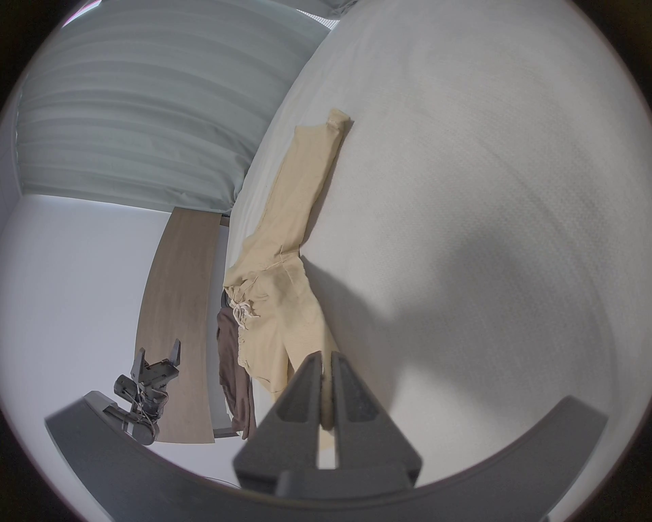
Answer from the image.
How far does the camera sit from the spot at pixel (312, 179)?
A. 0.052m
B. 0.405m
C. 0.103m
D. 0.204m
D. 0.204m
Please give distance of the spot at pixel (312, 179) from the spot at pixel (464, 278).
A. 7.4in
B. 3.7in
A. 7.4in
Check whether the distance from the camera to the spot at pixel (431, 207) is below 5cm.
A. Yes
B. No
B. No
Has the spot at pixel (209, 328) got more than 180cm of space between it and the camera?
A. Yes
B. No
B. No
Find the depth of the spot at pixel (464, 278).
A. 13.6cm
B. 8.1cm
B. 8.1cm
